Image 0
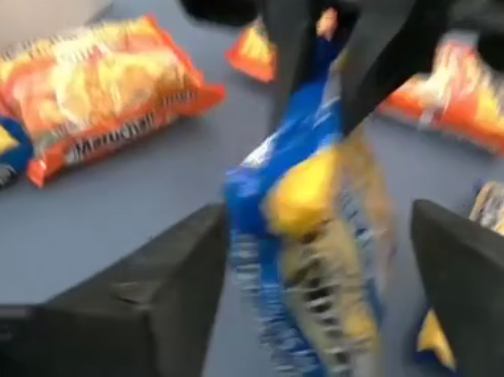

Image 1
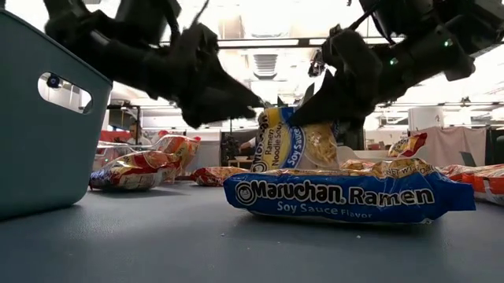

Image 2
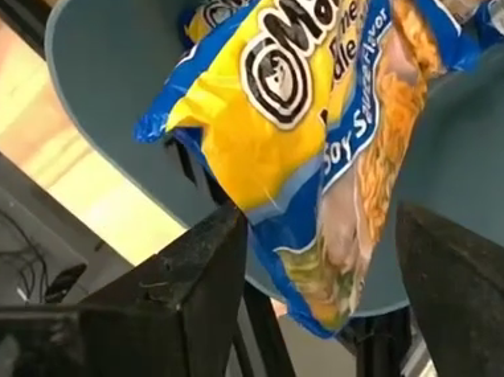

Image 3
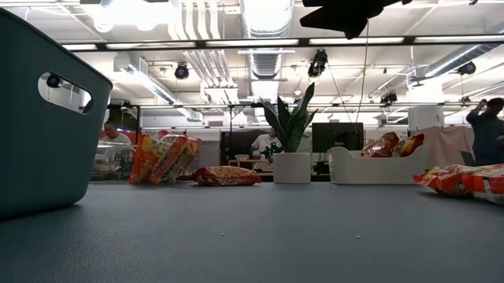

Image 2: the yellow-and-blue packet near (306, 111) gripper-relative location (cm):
left 0, then up 3, then forward 1
